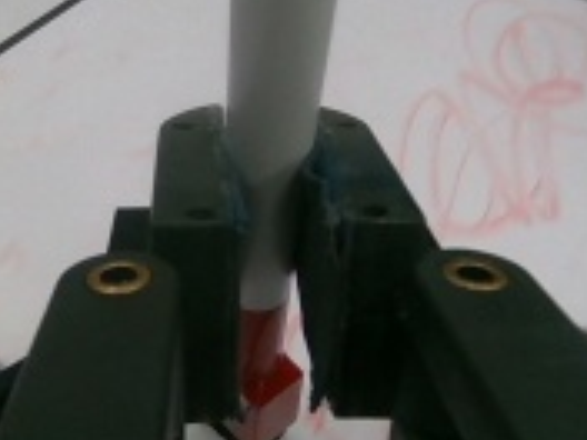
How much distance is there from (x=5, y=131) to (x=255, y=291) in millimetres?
112

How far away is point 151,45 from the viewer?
208mm

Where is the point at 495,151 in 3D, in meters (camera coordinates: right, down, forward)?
(0.051, -0.018, 0.192)

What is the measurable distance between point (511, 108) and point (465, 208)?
0.041m

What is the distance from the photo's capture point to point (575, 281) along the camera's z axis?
16.8 cm

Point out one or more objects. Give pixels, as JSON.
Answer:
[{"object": "marker", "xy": [281, 68]}]

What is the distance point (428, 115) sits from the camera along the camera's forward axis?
7.82 inches

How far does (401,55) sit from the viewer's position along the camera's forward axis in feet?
0.703

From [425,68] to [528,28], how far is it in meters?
0.040

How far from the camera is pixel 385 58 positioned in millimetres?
212

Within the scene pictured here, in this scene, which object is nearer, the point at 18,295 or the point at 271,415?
the point at 271,415

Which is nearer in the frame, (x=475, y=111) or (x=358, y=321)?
(x=358, y=321)

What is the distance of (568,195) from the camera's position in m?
0.184

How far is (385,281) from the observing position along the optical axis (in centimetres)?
7.5

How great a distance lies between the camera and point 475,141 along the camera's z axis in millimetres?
193

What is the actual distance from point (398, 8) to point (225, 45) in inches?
2.26

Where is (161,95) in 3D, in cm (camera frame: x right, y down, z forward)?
(-3.6, -3.4, 19.5)
